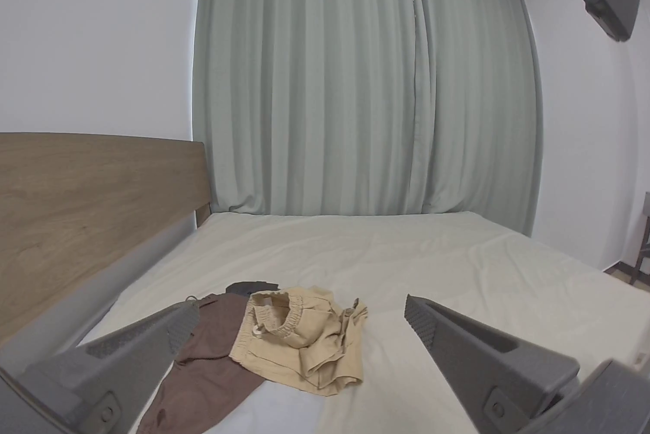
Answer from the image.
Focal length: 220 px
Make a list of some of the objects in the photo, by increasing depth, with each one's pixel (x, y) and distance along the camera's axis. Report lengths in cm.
tan shorts: [299, 338], 38.3 cm
black garment: [244, 288], 58.6 cm

